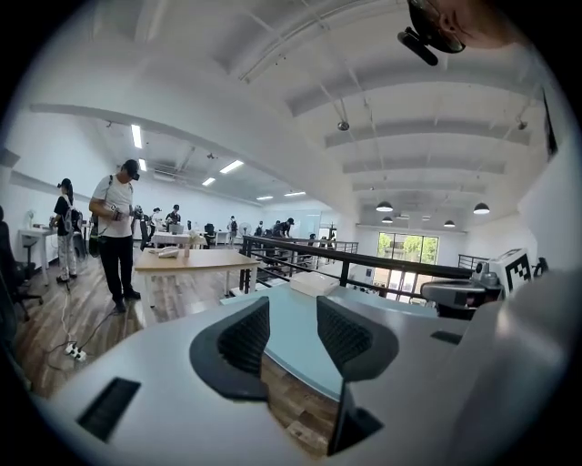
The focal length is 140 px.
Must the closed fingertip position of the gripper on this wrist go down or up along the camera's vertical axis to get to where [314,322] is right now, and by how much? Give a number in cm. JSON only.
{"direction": "down", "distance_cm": 33.4}

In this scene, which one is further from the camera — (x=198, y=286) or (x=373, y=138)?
(x=373, y=138)

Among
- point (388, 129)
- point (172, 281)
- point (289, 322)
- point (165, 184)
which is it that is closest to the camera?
point (289, 322)

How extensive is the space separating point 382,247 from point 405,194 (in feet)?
8.422

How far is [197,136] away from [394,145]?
4.205 meters

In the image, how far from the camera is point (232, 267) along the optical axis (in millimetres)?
1273

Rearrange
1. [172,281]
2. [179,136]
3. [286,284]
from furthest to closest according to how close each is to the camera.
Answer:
1. [172,281]
2. [179,136]
3. [286,284]

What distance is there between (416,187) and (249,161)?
5532 mm

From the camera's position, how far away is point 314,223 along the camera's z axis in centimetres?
526.7

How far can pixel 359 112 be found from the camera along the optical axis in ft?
6.916

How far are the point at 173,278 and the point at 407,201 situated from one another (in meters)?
8.249

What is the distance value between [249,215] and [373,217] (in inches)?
221.56

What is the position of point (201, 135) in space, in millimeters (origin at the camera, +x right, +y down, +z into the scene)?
(-1044, -1129, 1242)

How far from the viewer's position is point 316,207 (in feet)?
17.701

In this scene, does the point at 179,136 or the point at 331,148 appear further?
the point at 331,148

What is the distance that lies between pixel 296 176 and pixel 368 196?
4493 mm

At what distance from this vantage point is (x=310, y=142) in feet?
9.904

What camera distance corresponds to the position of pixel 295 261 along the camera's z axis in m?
3.205

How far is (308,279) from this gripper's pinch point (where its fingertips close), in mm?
834

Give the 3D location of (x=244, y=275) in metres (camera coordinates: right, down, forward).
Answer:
(-0.703, 0.656, 1.958)

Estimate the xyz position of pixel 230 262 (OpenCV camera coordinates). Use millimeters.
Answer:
(-617, 316, 1324)

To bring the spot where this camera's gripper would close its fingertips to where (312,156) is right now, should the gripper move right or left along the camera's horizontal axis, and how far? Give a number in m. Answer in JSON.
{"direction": "right", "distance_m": 0.517}

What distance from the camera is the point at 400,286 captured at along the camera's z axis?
5714 millimetres

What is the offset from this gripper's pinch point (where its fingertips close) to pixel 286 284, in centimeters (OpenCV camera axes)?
(-3.6, 31.5, 81.3)

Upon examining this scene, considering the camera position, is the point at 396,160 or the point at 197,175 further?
the point at 197,175

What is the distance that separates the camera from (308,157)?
9.830 ft

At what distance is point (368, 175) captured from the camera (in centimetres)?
442.0
